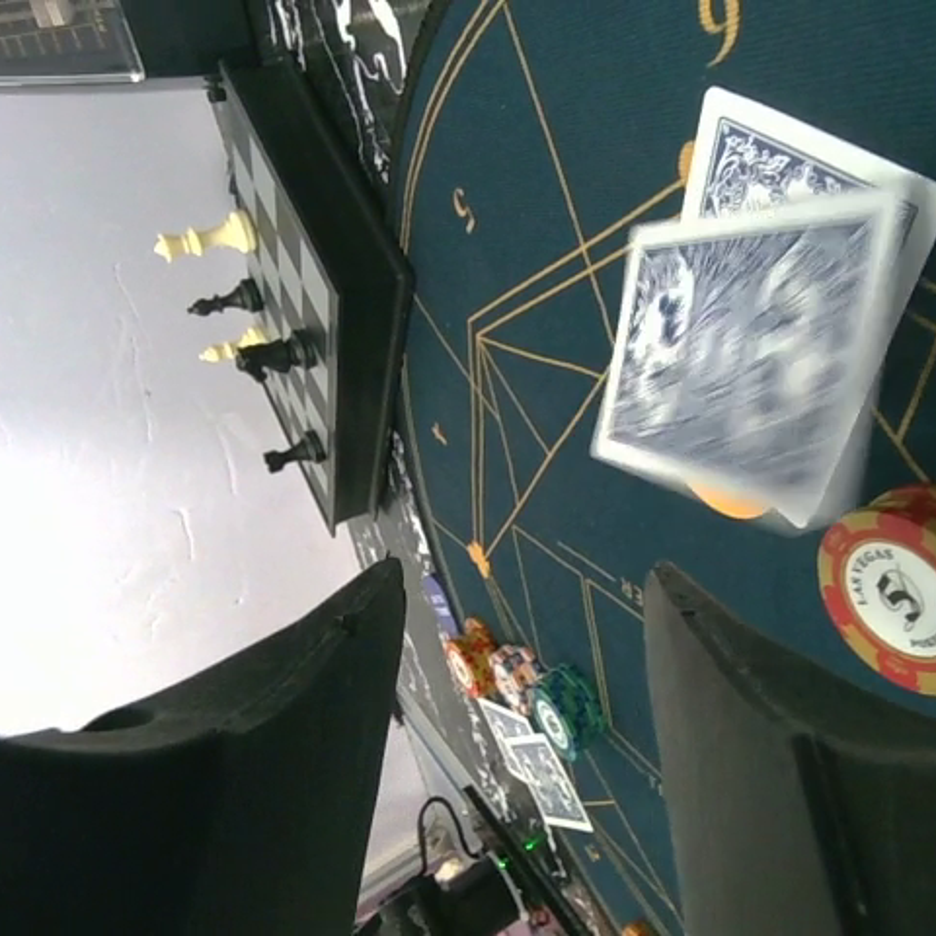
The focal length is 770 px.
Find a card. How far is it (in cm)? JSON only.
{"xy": [552, 788], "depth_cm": 48.7}
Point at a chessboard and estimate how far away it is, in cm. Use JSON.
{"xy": [330, 273], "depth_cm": 35.7}
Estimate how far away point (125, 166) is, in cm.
62.9
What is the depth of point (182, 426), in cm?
71.9
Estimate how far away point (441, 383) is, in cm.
38.7
